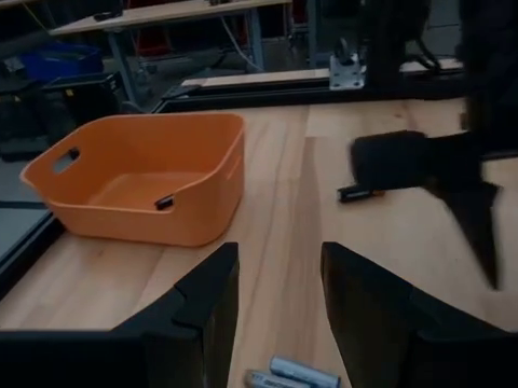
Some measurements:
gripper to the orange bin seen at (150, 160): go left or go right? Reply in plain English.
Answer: Left, no doubt.
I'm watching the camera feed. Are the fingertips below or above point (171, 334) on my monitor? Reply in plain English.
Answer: In the photo, the fingertips are above point (171, 334).
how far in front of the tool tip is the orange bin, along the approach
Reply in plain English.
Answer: Approximately 12.8 inches.
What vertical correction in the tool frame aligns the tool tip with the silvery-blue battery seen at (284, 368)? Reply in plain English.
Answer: Go 4.6 inches down.
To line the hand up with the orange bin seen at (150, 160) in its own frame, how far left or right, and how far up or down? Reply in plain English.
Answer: Move the gripper 5.1 inches left and 1.9 inches down.
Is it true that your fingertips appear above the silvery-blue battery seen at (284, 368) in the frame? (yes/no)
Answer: Yes.
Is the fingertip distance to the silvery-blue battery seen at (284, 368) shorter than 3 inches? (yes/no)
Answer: No.
